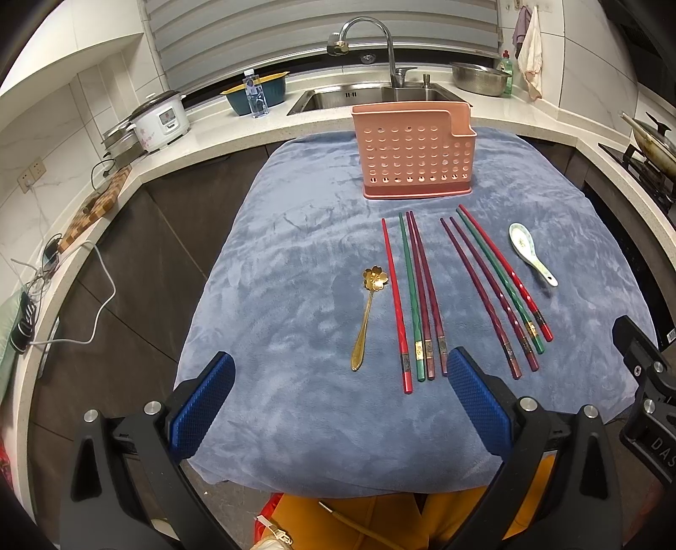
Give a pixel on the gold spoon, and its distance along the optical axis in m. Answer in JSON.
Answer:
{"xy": [369, 313], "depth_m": 0.276}

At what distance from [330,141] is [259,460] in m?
0.662

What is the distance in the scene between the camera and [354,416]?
21.0 centimetres

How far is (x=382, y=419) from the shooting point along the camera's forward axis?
0.671ft

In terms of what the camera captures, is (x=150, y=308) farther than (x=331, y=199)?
Yes

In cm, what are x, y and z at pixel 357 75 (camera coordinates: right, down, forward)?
(8.2, -87.6, 89.7)

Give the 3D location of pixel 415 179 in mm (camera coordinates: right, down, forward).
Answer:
(120, -147, 371)

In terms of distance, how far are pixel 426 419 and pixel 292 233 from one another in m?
0.301

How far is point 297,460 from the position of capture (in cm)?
18.7

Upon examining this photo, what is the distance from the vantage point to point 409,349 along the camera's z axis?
0.243 m

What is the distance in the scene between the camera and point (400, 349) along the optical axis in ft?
0.800

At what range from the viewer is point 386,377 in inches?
9.05

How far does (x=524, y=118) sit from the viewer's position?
1.806 feet

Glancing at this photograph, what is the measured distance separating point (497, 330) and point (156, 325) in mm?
1004

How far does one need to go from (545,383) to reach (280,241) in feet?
1.253

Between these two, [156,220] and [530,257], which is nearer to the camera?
[530,257]

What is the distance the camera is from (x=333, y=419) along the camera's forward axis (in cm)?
21.0

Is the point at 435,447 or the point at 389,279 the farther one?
the point at 389,279
